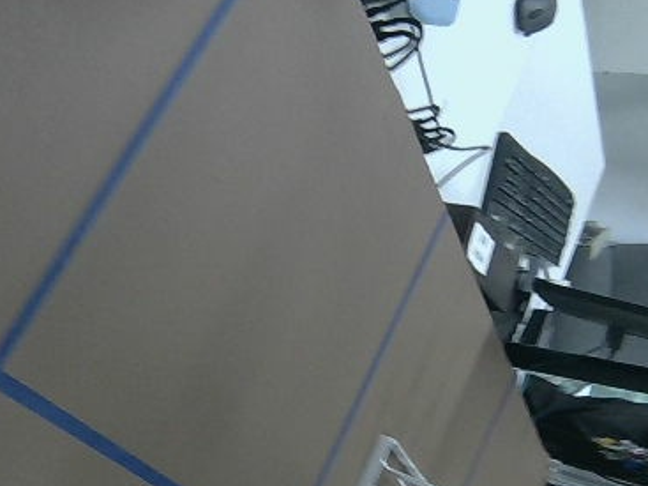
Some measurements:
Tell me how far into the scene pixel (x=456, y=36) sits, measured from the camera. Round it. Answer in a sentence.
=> It's about 1.3 meters away.
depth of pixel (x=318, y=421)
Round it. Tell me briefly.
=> About 0.8 meters from the camera.
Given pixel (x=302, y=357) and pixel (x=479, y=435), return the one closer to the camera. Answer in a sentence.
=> I'd say pixel (x=302, y=357).
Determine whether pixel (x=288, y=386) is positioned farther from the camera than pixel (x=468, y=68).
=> No.
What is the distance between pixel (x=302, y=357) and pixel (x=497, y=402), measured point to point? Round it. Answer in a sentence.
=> That's roughly 0.6 meters.
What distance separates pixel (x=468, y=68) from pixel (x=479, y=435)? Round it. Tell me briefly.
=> Approximately 0.6 meters.
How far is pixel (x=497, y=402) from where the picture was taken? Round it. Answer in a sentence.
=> I'd estimate 1.3 meters.
